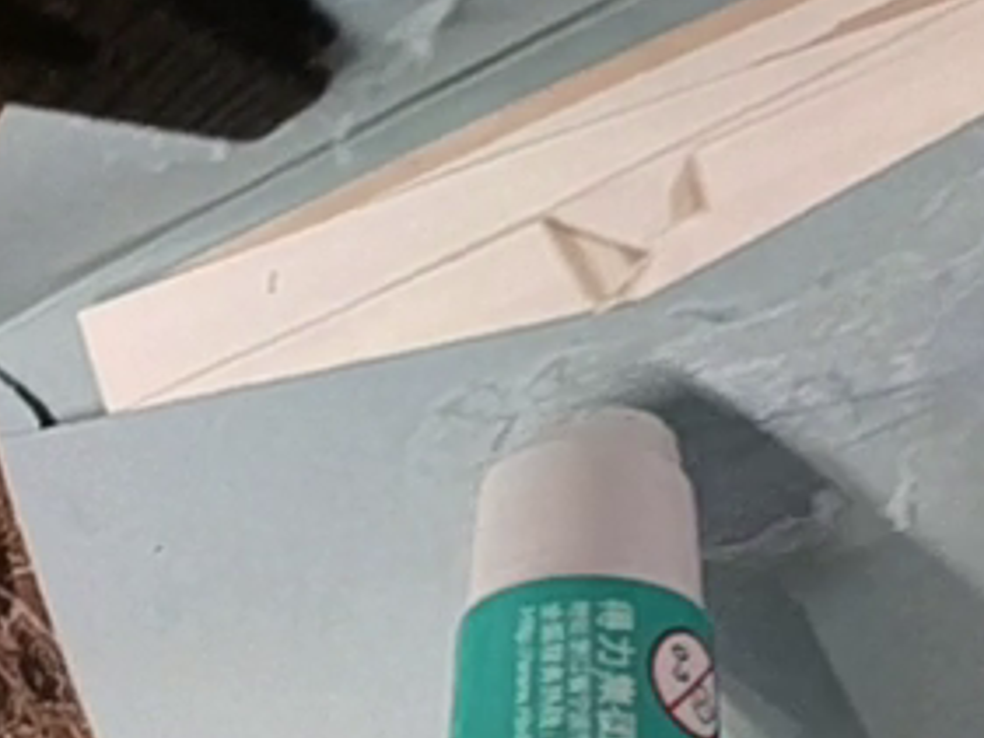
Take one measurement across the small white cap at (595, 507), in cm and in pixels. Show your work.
Real size ≈ 2.0 cm
Edge pixels: (481, 507), (695, 507)
Apparent size = 695 − 481 = 214 px
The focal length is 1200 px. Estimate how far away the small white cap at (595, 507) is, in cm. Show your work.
Depth = focal length × real size / apparent size = 1200 × 2.0 / 214 = 11.2 cm
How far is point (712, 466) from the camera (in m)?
0.117
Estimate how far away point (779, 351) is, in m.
0.113
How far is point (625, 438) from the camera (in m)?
0.110
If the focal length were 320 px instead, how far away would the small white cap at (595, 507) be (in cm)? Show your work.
Depth = focal length × real size / apparent size = 320 × 2.0 / 214 = 3.0 cm
